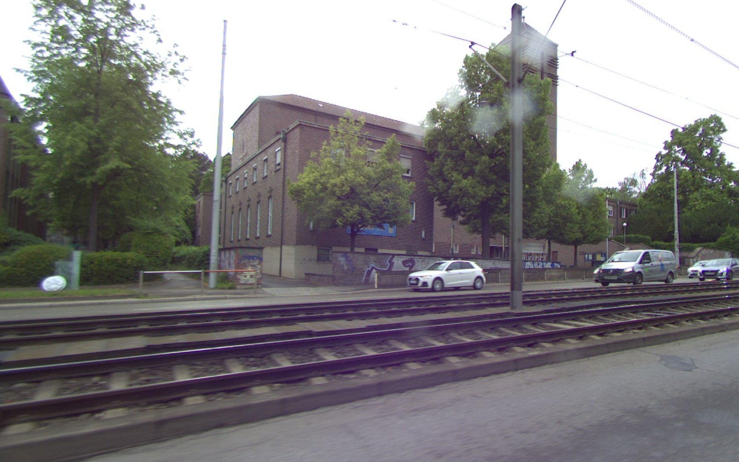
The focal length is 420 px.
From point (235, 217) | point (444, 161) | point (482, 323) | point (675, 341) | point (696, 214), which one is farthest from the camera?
point (696, 214)

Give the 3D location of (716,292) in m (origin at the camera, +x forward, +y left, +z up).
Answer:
(14.99, -12.80, -2.15)

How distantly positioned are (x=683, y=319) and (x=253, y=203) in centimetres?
3100

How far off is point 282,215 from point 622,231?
54398 millimetres

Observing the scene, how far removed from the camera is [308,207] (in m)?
23.3

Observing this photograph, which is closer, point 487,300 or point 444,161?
point 487,300

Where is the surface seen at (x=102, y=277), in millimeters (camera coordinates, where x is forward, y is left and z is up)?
(19009, 11810, -2010)

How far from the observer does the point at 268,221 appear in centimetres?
3151

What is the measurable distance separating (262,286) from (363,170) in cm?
787

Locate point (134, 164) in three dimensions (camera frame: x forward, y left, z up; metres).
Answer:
(21.76, 11.87, 3.23)

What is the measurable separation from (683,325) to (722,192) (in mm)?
61909

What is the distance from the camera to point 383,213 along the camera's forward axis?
2238cm

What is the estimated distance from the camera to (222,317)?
915 centimetres

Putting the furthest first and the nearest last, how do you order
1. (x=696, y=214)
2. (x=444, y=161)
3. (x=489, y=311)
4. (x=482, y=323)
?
(x=696, y=214) > (x=444, y=161) > (x=489, y=311) > (x=482, y=323)

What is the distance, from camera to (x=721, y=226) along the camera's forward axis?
161ft

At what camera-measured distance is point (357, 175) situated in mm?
21083

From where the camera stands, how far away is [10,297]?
45.2 feet

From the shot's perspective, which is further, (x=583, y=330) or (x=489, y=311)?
(x=489, y=311)

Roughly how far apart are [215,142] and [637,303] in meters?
17.5

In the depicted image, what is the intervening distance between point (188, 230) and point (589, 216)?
47035 mm

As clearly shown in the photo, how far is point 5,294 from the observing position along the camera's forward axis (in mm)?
13814

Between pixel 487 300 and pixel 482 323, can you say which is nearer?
pixel 482 323

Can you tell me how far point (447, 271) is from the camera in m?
19.4
